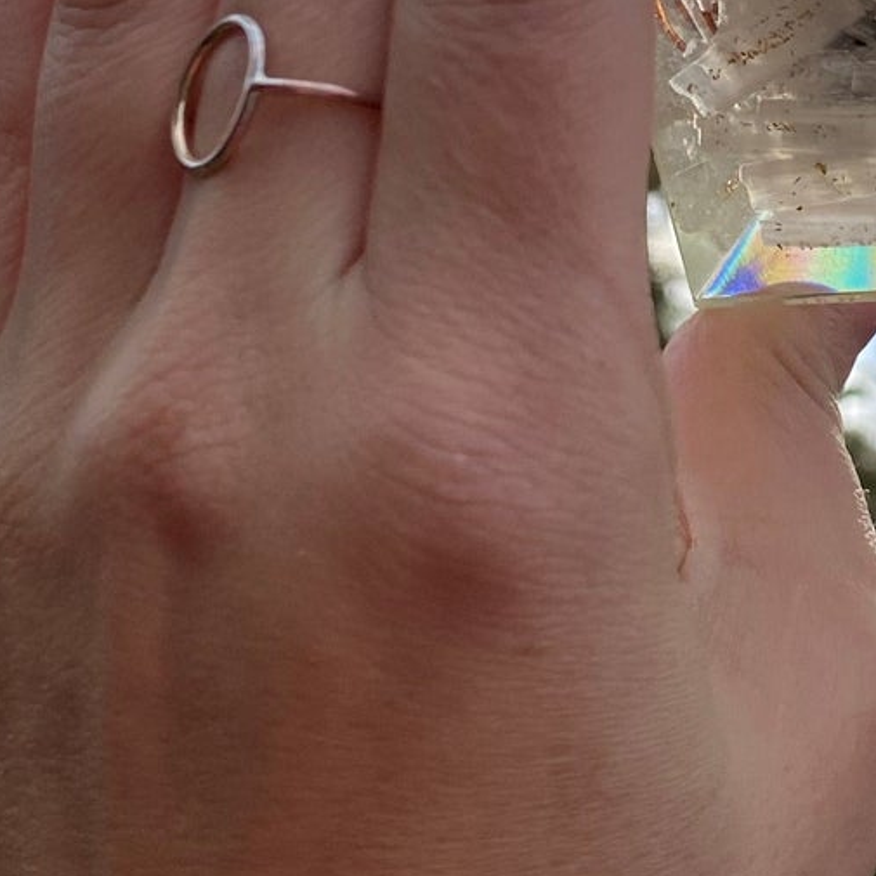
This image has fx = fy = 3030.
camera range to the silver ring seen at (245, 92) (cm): 27.5
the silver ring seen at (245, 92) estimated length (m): 0.018
